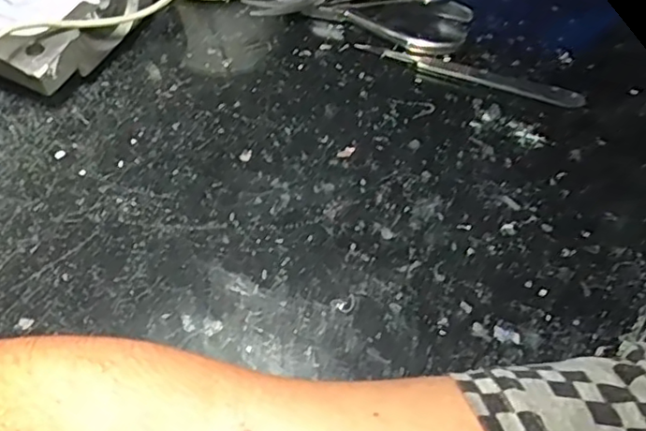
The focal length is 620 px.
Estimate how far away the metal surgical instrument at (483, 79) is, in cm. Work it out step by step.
Opposite edges: (354, 46), (586, 103)
Physical span ≈ 14.3 cm
Span in pixels = √((586 − 354)² + (103 − 46)²) = 239 px
Distance = focal length × physical span / span in pixels = 620 × 14.3 / 239 = 37.1 cm
